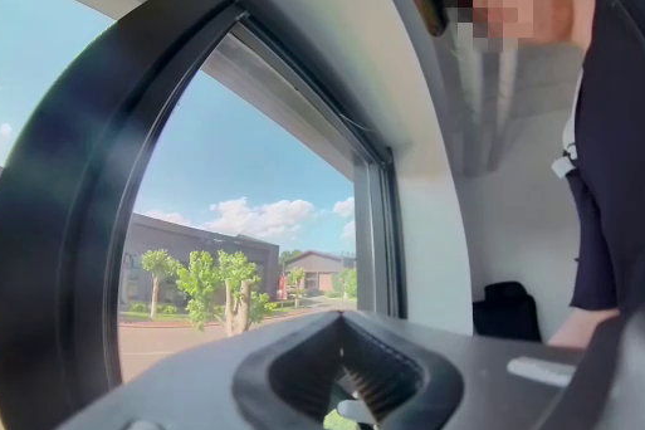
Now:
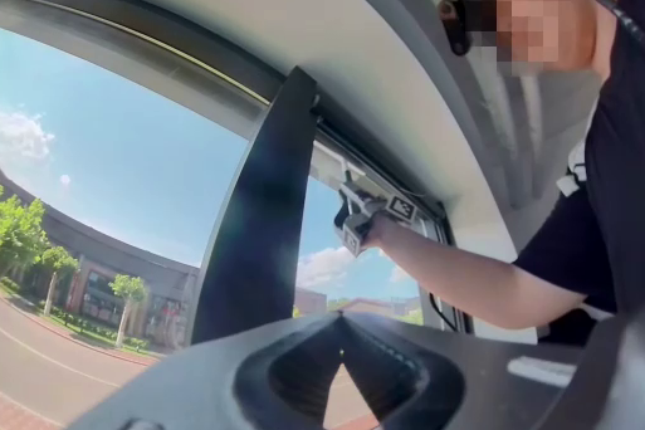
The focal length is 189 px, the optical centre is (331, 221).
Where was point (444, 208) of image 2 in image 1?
[392, 153]
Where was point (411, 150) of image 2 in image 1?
[361, 78]
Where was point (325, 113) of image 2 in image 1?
[253, 10]
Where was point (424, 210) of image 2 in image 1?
[368, 150]
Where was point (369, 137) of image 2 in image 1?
[312, 54]
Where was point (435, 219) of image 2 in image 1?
[380, 163]
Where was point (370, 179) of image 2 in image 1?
[305, 99]
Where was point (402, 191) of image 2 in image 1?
[343, 121]
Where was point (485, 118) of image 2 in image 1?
[453, 68]
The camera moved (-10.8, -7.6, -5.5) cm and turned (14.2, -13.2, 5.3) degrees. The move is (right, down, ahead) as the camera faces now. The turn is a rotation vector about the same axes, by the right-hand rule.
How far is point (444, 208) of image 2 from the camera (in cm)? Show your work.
Match in image 1: (392, 153)
Lens distortion: too large to triangulate
Depth ~ 89.9 cm
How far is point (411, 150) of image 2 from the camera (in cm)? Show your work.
Match in image 1: (361, 78)
Lens distortion: too large to triangulate
Depth ~ 66.4 cm
